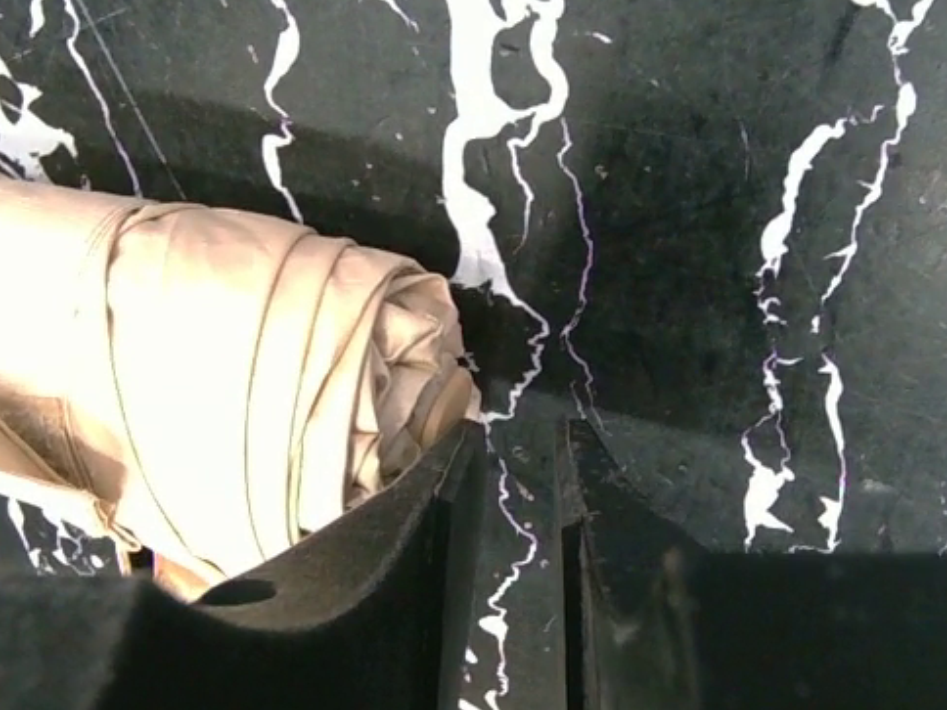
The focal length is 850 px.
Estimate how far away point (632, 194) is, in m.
0.138
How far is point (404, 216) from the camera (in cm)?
15.3
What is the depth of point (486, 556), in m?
0.192
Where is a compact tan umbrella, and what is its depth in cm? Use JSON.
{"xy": [171, 366], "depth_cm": 12.3}
